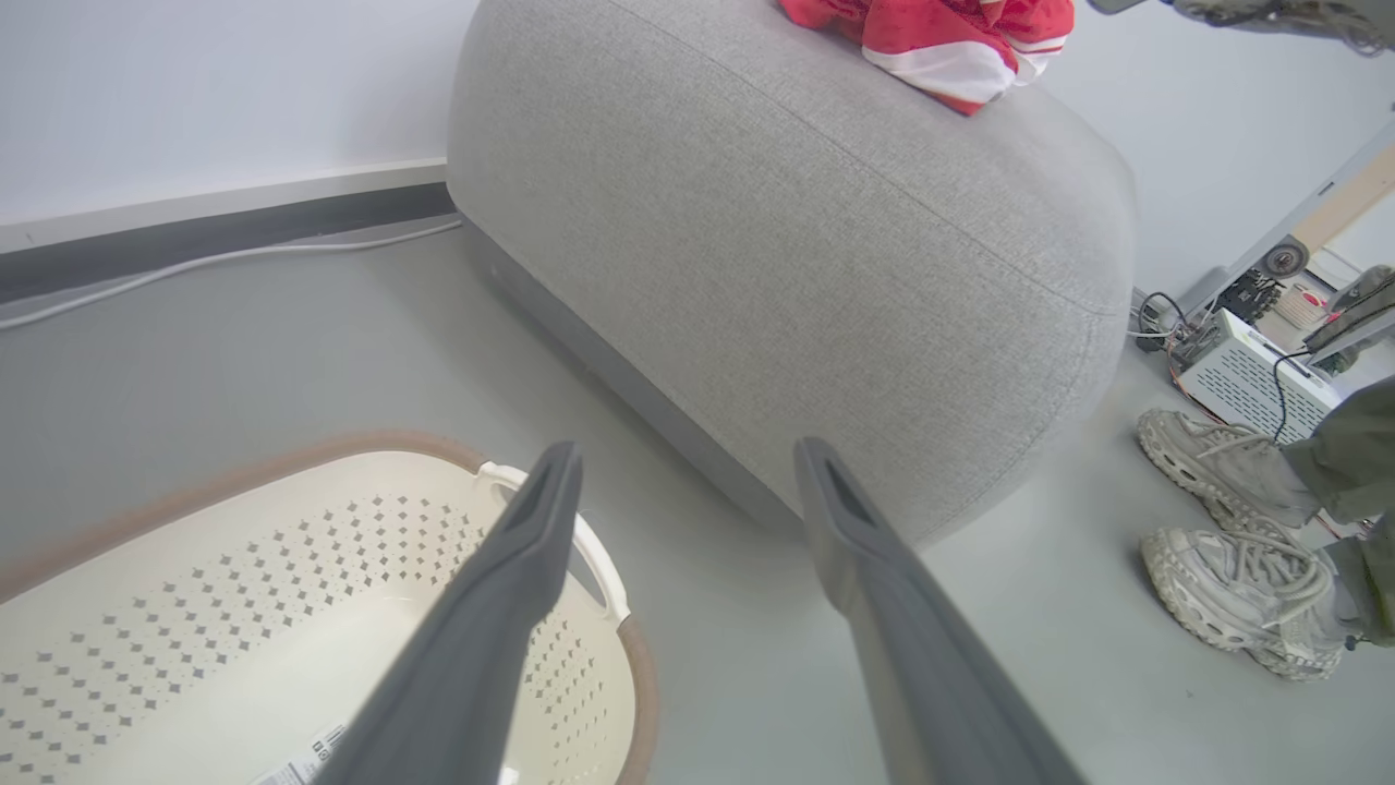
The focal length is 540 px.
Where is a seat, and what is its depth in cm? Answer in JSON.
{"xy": [785, 239], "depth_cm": 33.0}
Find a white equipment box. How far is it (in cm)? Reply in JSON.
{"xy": [1252, 383], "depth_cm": 109.0}
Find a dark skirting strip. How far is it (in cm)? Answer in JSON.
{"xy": [218, 234], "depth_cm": 50.2}
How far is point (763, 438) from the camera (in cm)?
39.2
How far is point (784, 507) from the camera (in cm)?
41.1
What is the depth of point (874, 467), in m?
0.352
